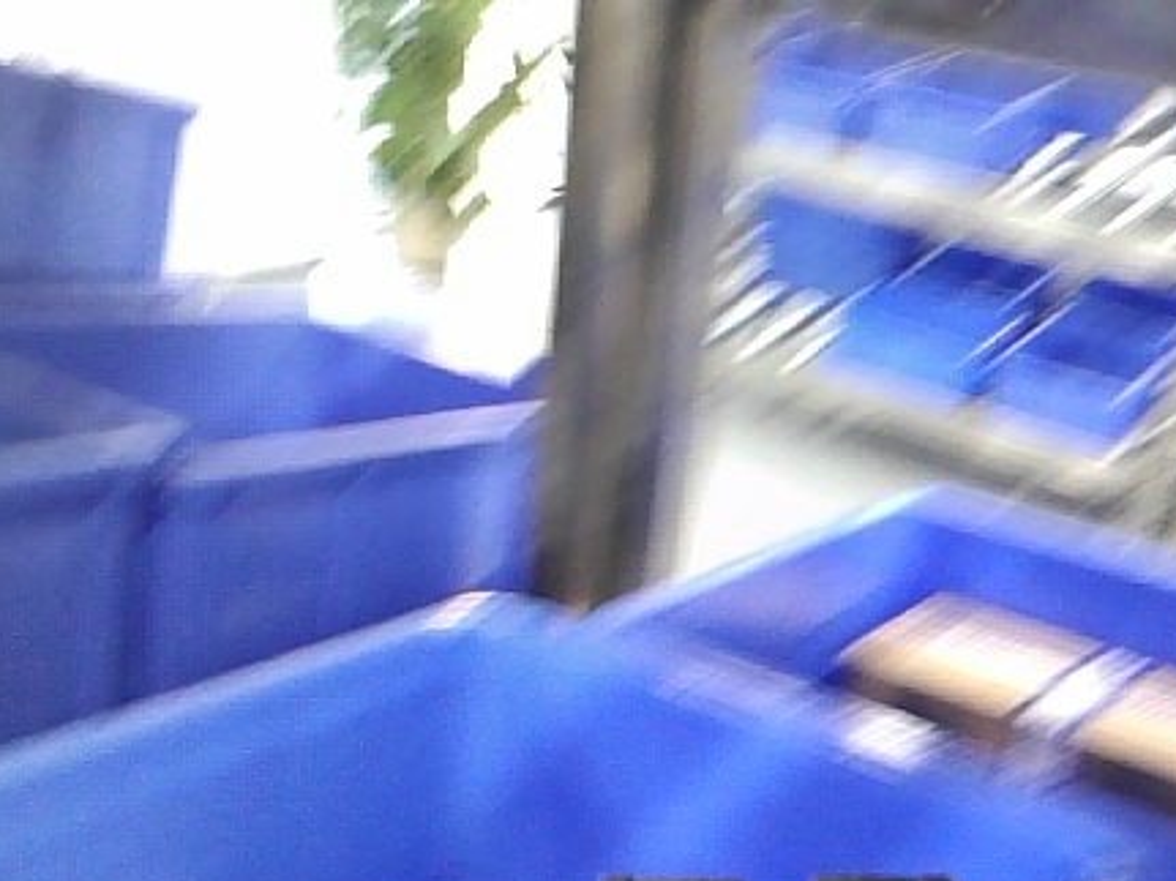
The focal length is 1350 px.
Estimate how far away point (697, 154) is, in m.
0.78
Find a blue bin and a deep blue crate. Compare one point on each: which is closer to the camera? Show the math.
Blue bin: at (383, 816), depth ≈ 58.1 cm
Deep blue crate: at (39, 178), depth ≈ 105.1 cm
Depths: 58.1 < 105.1
Closer: blue bin
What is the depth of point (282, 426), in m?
1.10
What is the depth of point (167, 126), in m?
1.13
